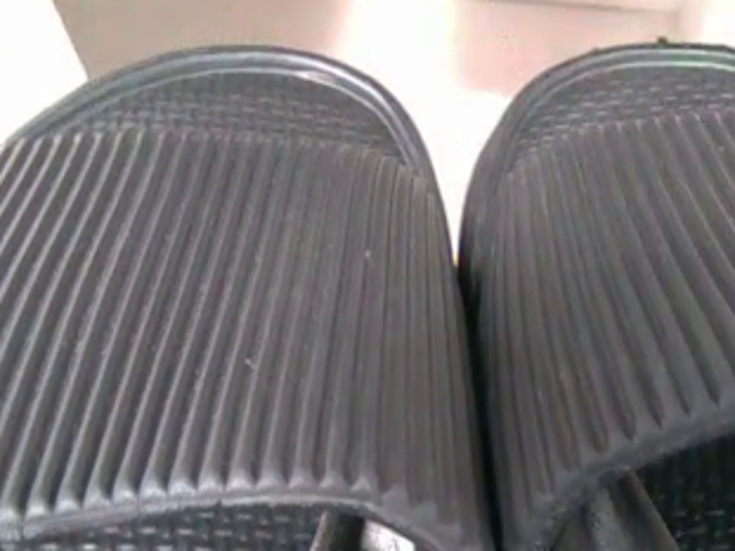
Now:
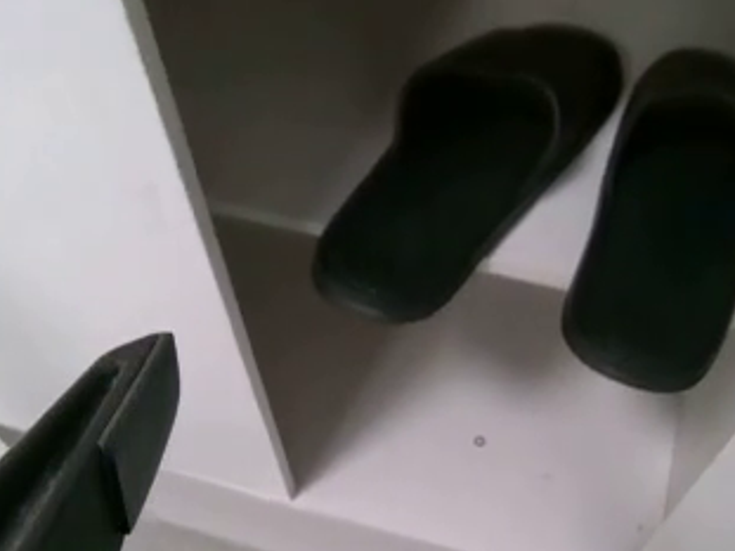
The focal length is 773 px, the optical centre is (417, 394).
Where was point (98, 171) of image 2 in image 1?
out of view
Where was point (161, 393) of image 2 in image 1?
on the gripper
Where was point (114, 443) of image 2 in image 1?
on the gripper
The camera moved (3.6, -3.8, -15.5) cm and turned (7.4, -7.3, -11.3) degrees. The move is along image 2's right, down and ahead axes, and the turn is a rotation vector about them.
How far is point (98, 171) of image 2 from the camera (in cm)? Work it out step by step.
Match in image 1: out of view, so can't triangulate
Depth ≈ 31.1 cm
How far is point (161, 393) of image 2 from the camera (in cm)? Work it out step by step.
Match in image 1: it moves with the camera, so can't triangulate
Depth ≈ 11.8 cm
